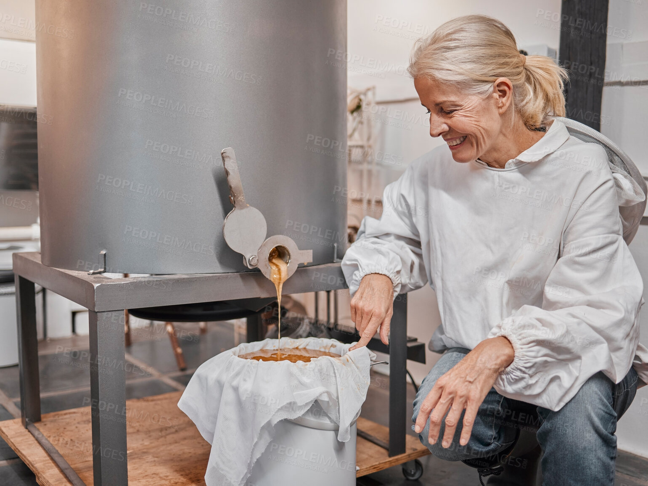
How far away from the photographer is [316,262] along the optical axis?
1.63 m

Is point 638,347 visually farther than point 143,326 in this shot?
No

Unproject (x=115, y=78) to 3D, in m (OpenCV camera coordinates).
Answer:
(-0.47, -0.37, 1.37)

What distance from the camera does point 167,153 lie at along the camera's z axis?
4.53 ft

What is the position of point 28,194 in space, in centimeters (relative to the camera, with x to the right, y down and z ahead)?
(-176, -29, 361)

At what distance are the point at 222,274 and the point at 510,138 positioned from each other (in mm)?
747

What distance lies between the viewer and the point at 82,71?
1.41 meters

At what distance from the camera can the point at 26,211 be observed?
3626 mm

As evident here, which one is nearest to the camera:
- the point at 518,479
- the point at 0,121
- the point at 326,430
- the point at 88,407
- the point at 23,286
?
the point at 326,430

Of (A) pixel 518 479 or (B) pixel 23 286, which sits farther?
(B) pixel 23 286

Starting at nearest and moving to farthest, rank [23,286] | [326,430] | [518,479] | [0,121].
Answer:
[326,430] → [518,479] → [23,286] → [0,121]

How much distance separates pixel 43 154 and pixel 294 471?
1014 millimetres

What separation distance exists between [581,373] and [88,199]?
114 cm

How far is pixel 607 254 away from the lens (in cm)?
122

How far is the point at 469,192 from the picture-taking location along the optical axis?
147cm

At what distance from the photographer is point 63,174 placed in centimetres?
148

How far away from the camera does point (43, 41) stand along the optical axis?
1.51m

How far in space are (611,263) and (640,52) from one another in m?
0.94

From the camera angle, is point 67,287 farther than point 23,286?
No

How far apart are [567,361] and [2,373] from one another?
2.72 meters

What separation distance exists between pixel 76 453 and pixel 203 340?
72.4 inches

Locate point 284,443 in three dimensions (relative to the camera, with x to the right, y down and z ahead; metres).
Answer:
(-0.09, 0.44, 1.31)

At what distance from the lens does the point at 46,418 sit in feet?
6.66
